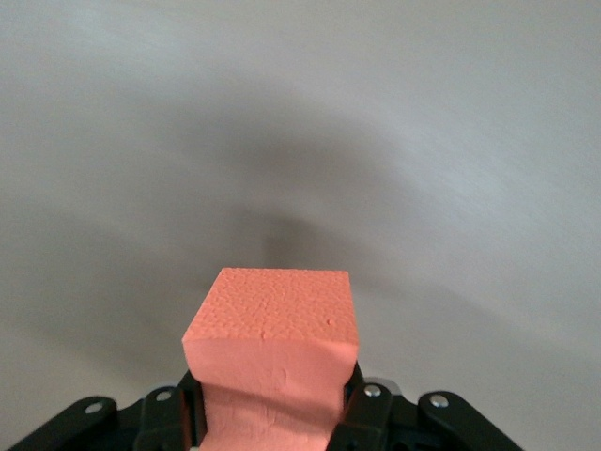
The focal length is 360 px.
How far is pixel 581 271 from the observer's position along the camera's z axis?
0.760 ft

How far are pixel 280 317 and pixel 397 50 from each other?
0.183 meters

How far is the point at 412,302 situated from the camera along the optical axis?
0.253 meters

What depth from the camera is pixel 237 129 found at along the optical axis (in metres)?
0.250

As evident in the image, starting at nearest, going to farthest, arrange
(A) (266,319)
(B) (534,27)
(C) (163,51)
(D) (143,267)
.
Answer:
(A) (266,319), (B) (534,27), (C) (163,51), (D) (143,267)

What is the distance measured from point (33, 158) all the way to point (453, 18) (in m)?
0.314

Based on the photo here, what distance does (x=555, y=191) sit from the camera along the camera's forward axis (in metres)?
0.225

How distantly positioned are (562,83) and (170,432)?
10.33 inches

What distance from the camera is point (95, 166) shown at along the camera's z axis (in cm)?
27.2

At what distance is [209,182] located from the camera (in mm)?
260

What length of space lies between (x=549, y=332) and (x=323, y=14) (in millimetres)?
256

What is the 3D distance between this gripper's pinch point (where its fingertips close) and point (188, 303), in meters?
0.142

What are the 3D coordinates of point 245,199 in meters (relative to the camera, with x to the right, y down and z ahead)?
(-0.041, -0.019, 0.258)

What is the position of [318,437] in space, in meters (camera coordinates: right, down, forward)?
(0.006, 0.074, 0.126)

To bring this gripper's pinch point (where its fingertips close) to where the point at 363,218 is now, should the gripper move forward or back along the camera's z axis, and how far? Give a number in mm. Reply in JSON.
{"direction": "forward", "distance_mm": 84}

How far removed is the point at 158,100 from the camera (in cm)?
25.5

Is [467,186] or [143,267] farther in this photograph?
[143,267]

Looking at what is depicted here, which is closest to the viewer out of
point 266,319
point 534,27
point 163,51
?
point 266,319

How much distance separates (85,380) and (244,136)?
0.829 ft

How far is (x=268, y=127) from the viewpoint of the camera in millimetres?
246

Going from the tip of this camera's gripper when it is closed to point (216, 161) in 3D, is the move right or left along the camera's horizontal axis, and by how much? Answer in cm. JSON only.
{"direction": "left", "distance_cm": 5.0}

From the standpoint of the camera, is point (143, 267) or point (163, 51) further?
point (143, 267)

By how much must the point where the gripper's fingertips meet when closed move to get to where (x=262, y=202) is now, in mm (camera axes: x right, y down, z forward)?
(-18, -77, 93)

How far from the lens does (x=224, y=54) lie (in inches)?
9.50

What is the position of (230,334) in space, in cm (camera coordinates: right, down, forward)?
(-2.4, 3.5, 11.8)

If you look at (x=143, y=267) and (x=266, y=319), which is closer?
(x=266, y=319)

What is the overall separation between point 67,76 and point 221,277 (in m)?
0.217
